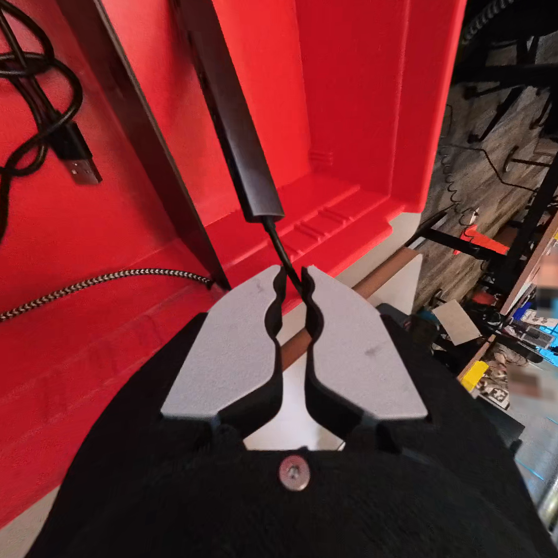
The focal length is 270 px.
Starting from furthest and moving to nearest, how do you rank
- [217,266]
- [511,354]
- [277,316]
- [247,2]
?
[511,354] → [247,2] → [217,266] → [277,316]

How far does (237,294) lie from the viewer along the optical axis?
0.106 metres

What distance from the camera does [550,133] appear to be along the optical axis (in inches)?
55.72

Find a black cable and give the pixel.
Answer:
[78,163]

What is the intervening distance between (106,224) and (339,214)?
14.7cm

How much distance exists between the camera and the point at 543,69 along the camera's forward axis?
1.163m

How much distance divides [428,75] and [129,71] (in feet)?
0.470

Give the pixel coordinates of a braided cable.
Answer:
[96, 280]

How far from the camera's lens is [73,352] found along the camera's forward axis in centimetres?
14.4

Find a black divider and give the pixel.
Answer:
[141, 132]

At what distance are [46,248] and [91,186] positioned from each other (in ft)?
0.137

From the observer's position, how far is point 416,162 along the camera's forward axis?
0.169 metres

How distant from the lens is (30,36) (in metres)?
0.121

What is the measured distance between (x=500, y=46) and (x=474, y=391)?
10.149 ft

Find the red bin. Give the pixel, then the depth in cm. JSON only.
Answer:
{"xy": [355, 105], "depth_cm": 17.8}

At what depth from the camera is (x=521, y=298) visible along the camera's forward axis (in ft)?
12.165

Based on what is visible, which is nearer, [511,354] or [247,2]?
[247,2]

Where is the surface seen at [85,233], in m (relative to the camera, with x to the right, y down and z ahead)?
(-0.111, -0.026, 0.163)

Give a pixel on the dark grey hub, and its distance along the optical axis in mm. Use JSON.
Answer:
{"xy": [227, 105], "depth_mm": 124}

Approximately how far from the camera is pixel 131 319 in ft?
0.505

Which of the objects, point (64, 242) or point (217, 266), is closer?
point (217, 266)

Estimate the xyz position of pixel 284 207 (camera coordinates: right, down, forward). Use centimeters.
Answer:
(0.5, -5.5, 20.8)
